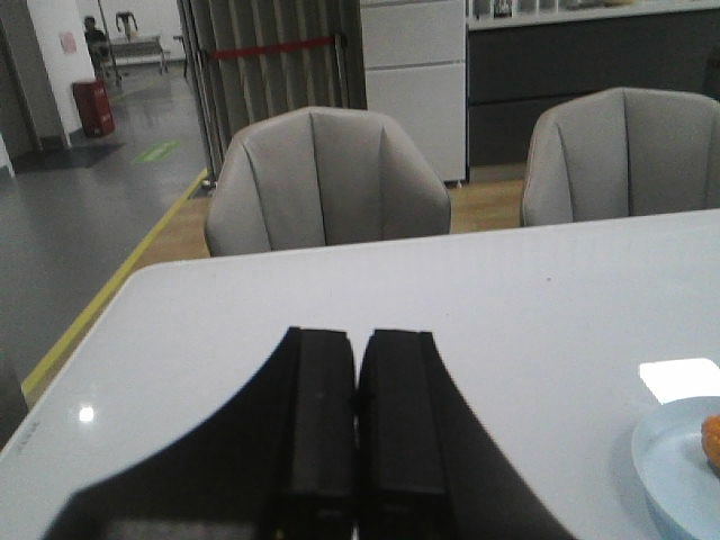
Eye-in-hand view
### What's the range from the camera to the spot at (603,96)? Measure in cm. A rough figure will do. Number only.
110

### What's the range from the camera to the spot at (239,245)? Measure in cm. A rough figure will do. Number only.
107

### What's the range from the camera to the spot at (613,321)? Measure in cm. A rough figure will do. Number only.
65

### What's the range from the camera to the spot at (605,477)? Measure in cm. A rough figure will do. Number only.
45

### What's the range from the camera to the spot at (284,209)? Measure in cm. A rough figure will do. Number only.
115

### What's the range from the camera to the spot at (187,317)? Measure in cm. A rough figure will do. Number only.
74

